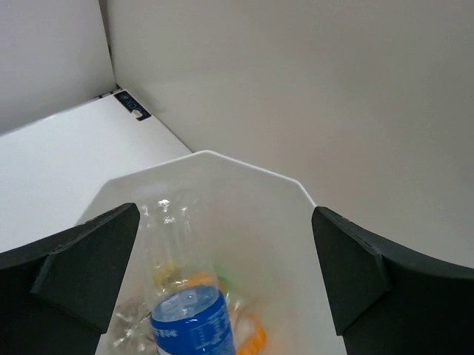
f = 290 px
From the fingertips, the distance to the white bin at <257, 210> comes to 5 inches.
